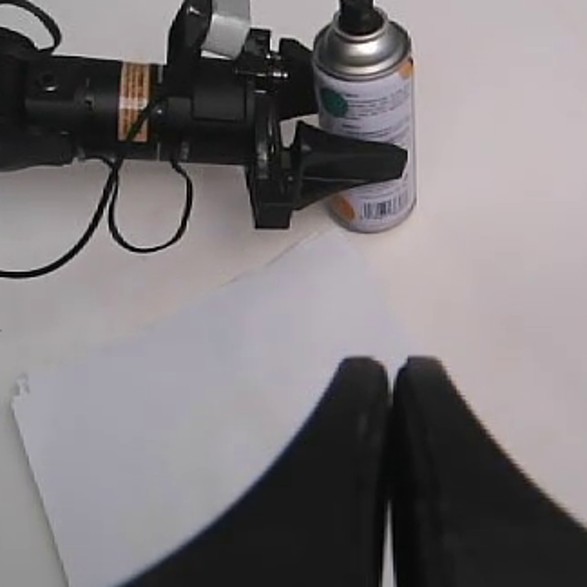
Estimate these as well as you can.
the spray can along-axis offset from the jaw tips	0.38 m
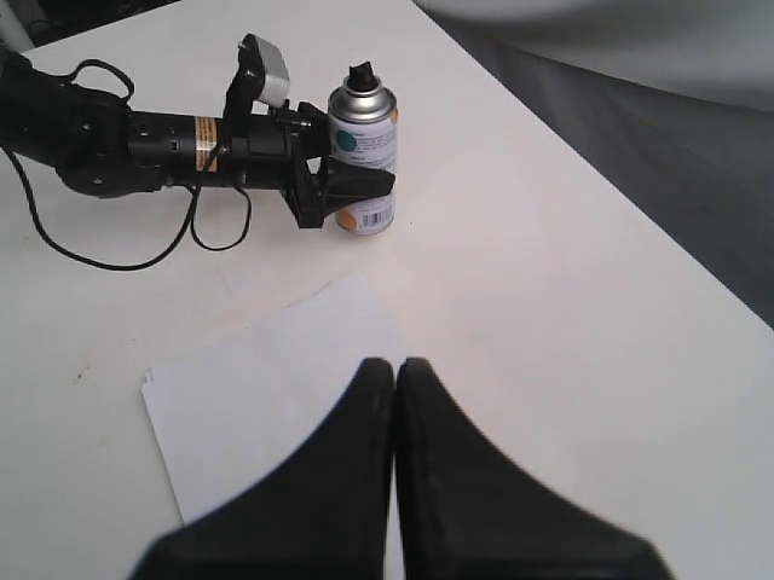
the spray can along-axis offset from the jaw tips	0.39 m
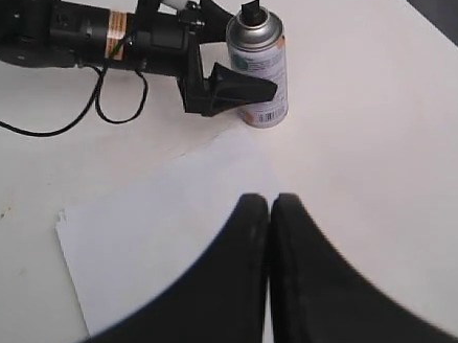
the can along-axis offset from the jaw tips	0.39 m
